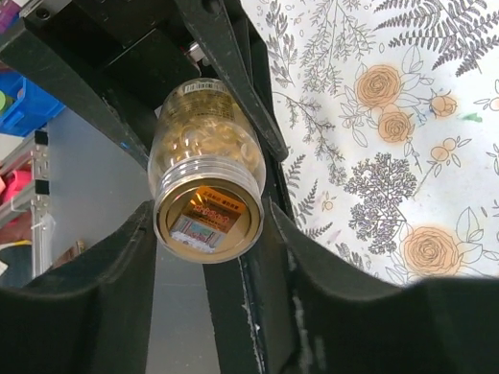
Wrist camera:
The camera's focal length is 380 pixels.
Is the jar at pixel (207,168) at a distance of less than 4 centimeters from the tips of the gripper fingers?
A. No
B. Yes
B

